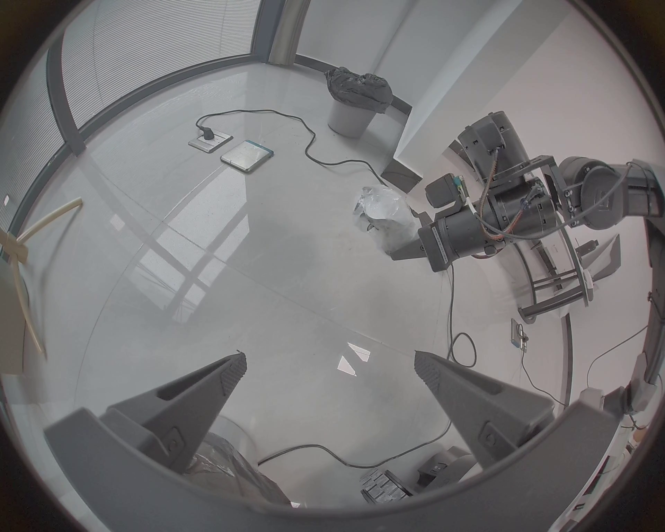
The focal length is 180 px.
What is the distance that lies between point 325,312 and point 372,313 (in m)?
0.122

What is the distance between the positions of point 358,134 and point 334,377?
91.2 centimetres

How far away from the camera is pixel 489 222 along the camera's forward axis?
14.6cm

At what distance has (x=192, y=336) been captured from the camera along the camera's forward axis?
284 mm

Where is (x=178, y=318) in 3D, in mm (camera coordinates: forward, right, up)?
(285, -307, -105)

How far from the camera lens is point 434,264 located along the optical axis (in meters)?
0.179

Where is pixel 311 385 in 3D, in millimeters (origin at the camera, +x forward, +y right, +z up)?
(328, -42, -245)

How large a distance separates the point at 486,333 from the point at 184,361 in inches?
37.96

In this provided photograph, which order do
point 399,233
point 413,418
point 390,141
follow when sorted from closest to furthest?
1. point 399,233
2. point 413,418
3. point 390,141

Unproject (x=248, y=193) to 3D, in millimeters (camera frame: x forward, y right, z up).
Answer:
(438, -223, 197)

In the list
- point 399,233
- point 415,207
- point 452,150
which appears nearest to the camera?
point 399,233

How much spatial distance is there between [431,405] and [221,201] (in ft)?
2.621

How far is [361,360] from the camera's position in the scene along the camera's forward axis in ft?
1.248

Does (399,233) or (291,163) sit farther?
(291,163)

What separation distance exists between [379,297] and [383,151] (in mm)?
713

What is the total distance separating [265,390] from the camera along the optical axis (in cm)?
29.5

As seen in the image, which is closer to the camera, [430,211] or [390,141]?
[430,211]

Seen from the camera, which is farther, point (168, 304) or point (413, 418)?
point (413, 418)

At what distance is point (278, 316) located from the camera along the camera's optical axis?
360 millimetres

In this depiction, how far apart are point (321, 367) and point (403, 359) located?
219mm

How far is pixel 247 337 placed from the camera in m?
0.323

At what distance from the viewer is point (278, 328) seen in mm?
350

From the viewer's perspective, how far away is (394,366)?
15.75 inches
